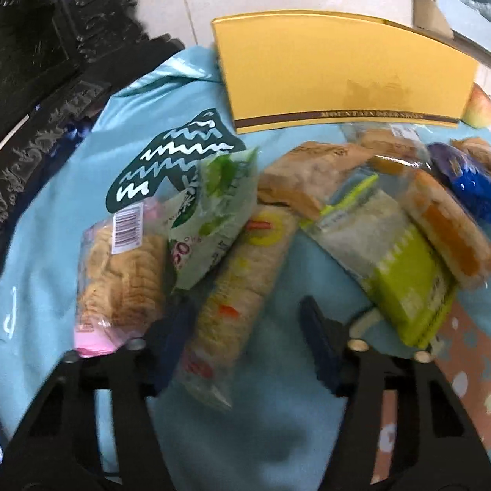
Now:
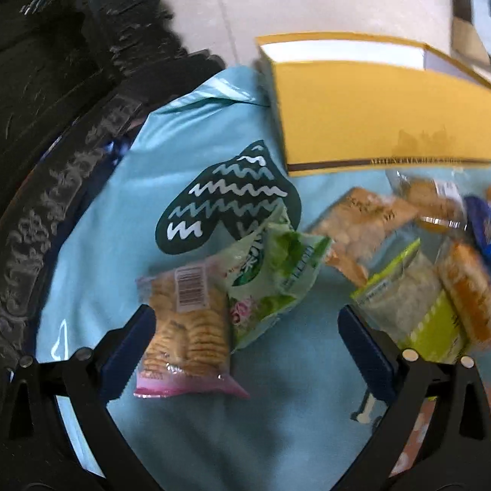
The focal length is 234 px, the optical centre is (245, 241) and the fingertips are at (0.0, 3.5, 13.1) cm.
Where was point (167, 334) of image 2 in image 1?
[102, 282]
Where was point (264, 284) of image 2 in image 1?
[201, 215]
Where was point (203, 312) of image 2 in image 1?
[136, 252]
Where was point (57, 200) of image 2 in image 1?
[17, 174]
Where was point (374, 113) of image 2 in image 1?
[317, 63]
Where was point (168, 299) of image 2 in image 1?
[105, 243]
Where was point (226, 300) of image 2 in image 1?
[166, 245]
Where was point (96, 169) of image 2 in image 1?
[57, 147]
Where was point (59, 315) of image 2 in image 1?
[12, 283]
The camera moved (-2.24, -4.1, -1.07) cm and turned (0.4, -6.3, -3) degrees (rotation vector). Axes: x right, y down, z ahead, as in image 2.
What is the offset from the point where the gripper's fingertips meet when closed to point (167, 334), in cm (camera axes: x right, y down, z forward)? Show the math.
Match in image 1: (102, 282)
Lens distortion: too large to triangulate
Depth by eye ≈ 13.6 cm
Right of the camera ≈ -5.0 cm
Down from the camera ≈ 5.9 cm
Offset = (right, down, depth) - fingertips = (-5.0, 5.9, 13.6) - (0.0, 3.5, 13.1) = (-5.0, 2.4, 0.5) cm
Between the fingers? no
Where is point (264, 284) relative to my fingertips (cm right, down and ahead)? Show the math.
Match in image 1: (201, 215)
Lens distortion: small
Corrected for the turn = (201, 215) rotated by (-0.4, 6.3, 3) degrees = (229, 215)
Disparity in y = 215 - 284 = -69 px
Pixels from centre = 215 - 241 = -26 px
Depth = (focal length × move down - pixels from centre × move ahead) / disparity = (234 × (-4.1) - (-26) × (-1.07)) / (-69) = (-959.4 - 27.82) / (-69) = -987.22 / (-69) = 14.3 cm
Right of the camera = (x - centre x) × depth / focal length = (264 - 245) × 14.3 / 234 = 1.2 cm
Down from the camera = (y - centre y) × depth / focal length = (284 - 241) × 14.3 / 234 = 2.6 cm
Offset = (right, down, depth) - fingertips = (1.2, 2.6, 14.3) - (0.0, 3.5, 13.1) = (1.2, -0.9, 1.2) cm
Between the fingers? maybe
